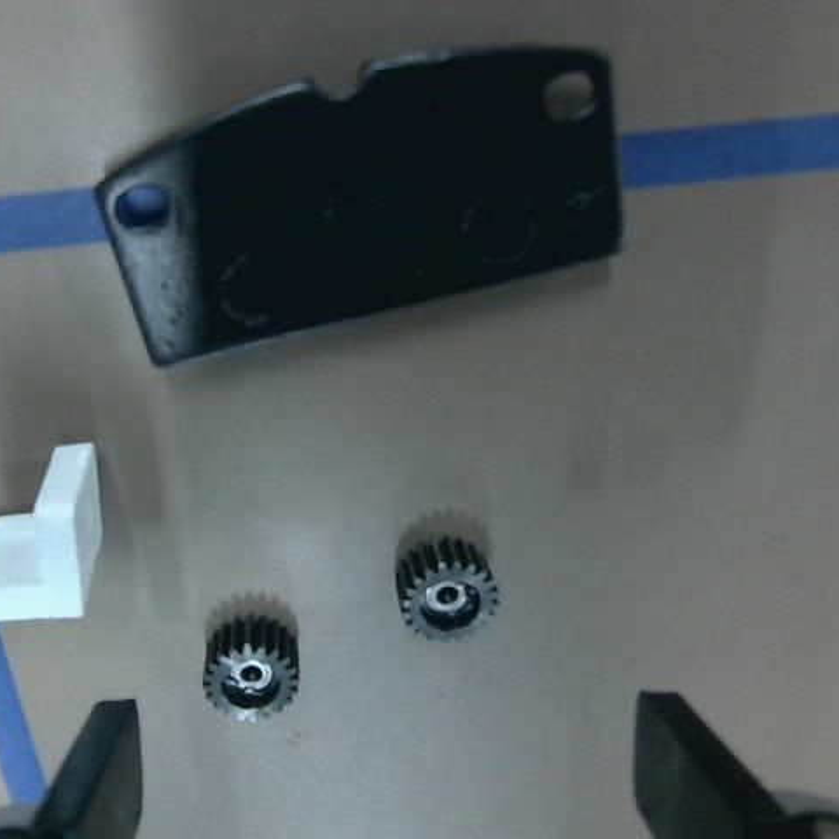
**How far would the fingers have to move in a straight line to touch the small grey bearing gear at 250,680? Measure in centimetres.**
The Euclidean distance from the gripper fingertips to the small grey bearing gear at 250,680 is 4.2 cm.

